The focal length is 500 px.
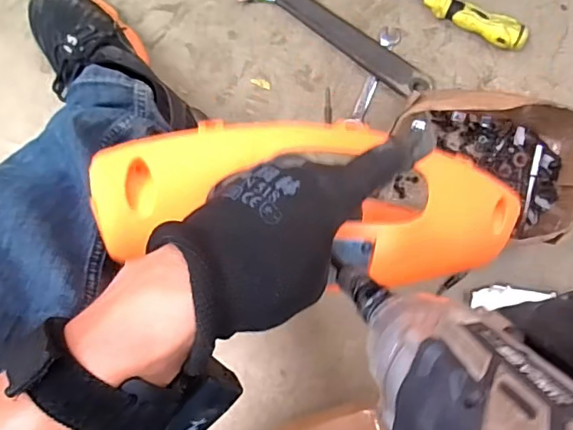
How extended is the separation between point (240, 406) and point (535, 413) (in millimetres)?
529

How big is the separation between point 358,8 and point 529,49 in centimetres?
20.4

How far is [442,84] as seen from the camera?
587mm

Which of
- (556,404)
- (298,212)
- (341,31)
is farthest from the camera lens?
(341,31)

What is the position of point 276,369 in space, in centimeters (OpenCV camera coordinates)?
(-1.1, 20.0, 63.6)

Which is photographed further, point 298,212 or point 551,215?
point 551,215

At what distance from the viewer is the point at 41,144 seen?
1.531ft

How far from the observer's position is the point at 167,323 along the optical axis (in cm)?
20.7

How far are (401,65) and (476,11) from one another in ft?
0.33

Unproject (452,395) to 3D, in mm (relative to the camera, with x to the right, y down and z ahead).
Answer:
(60, 65, 170)

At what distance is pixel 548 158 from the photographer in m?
0.55

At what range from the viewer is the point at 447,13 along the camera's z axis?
1.873 ft

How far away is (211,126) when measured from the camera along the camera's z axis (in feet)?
1.00

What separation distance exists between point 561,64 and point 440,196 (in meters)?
0.34

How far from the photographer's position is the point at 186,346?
210mm

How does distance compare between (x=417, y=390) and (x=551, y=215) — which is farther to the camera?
(x=551, y=215)

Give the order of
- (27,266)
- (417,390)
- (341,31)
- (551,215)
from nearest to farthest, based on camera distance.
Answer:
(417,390)
(27,266)
(551,215)
(341,31)

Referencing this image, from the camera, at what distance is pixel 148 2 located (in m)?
0.65

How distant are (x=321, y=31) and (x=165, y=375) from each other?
0.49 metres

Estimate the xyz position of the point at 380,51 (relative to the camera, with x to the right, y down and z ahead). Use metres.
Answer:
(0.112, -0.188, 0.592)

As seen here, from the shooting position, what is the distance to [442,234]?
0.35m

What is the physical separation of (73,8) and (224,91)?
0.18 metres

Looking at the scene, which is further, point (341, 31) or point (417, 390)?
point (341, 31)
